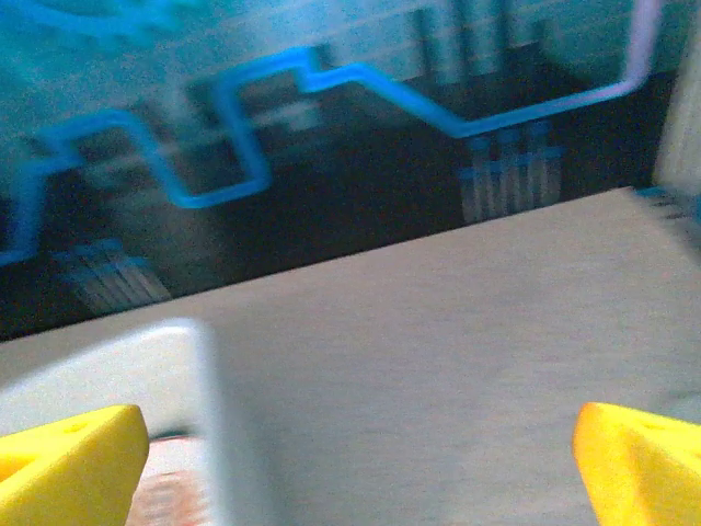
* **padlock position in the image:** Not in frame
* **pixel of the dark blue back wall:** [329, 143]
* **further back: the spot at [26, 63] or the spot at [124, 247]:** The spot at [124, 247]
